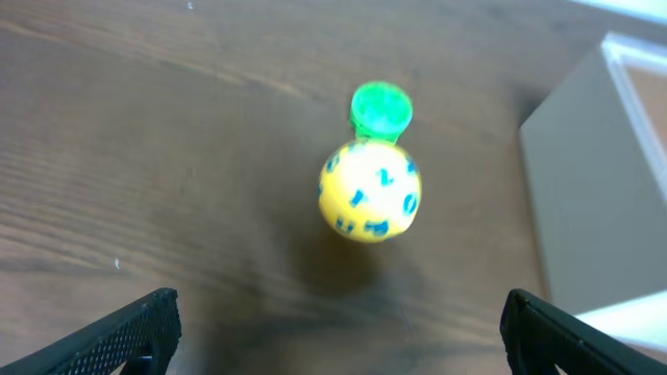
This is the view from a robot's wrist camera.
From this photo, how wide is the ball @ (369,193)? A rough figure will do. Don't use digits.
Six centimetres
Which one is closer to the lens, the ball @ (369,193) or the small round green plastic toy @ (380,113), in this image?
The ball
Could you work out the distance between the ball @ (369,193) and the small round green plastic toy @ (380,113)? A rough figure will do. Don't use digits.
Eleven centimetres
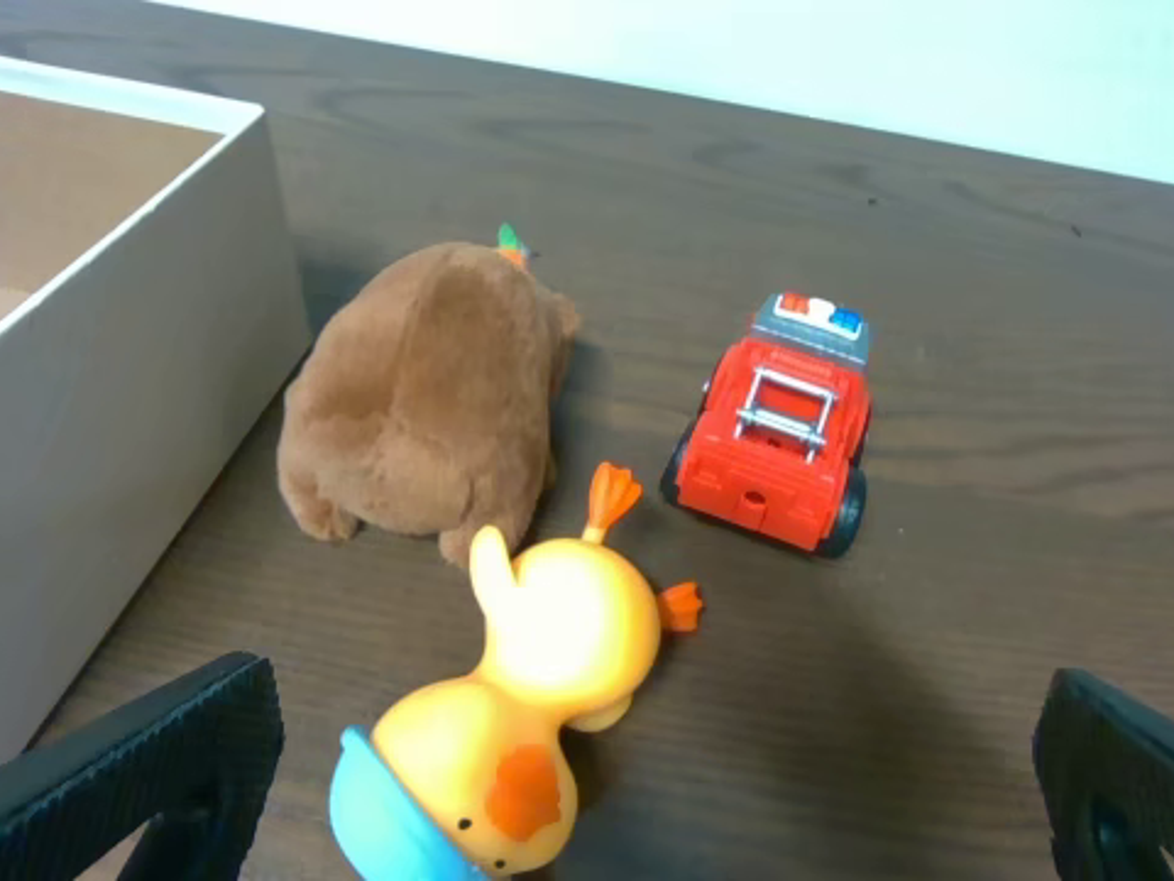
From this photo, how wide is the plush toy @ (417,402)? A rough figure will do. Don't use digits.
Seven centimetres
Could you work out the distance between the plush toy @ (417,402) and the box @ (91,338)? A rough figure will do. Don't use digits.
Eight centimetres
